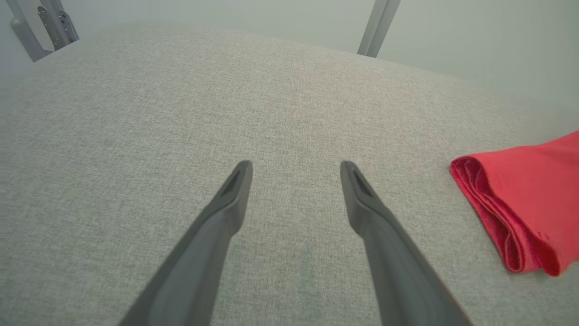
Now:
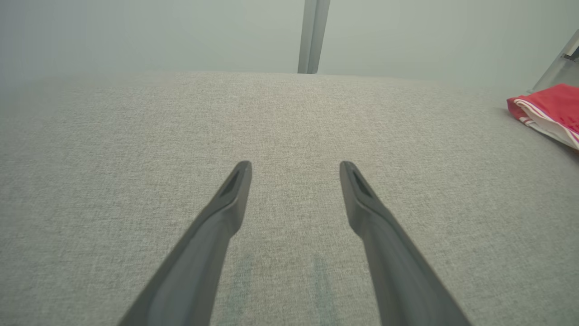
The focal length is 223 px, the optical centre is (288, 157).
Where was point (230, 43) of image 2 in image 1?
[299, 20]
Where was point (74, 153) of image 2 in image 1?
[190, 77]
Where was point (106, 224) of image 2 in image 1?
[219, 127]
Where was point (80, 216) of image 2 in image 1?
[200, 118]
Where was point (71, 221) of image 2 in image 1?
[193, 120]
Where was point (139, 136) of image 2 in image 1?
[237, 75]
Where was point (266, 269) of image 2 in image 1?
[334, 181]
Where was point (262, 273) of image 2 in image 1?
[331, 183]
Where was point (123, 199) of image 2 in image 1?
[230, 115]
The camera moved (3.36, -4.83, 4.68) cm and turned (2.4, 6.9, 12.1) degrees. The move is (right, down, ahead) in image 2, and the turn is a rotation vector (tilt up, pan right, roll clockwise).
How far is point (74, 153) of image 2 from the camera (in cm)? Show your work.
Same point in image 1: (190, 77)
Lens distortion: too large to triangulate
Depth by eye ≈ 18.8 cm
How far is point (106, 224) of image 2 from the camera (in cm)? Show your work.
Same point in image 1: (219, 127)
Lens distortion: small
With the camera's turn undone = (219, 127) rotated by (-2.4, -6.9, -12.1) degrees = (185, 154)
Disparity in x = 185 − 106 = 79 px
Pixels from centre = 185 − 288 = -103 px
Depth = (focal length × move right − pixels from centre × move ahead) ÷ disparity = (223 × 3.36 − (-103) × 4.68) ÷ 79 = (749.28 − (-482.04)) ÷ 79 = 1231.32 ÷ 79 = 15.6 cm
